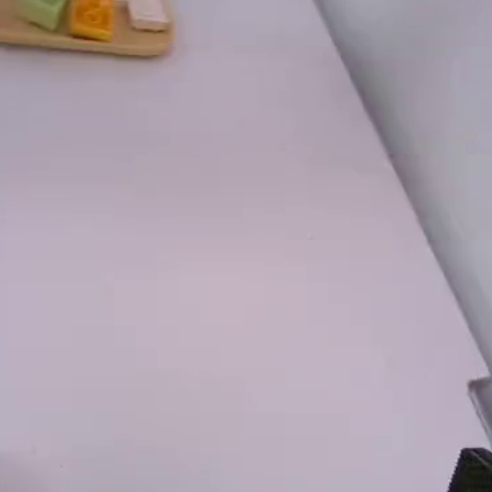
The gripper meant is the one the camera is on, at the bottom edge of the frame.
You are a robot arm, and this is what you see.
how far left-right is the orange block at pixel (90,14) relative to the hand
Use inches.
Left by 4 in.
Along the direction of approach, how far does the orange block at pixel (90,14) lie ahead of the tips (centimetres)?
About 41 cm.
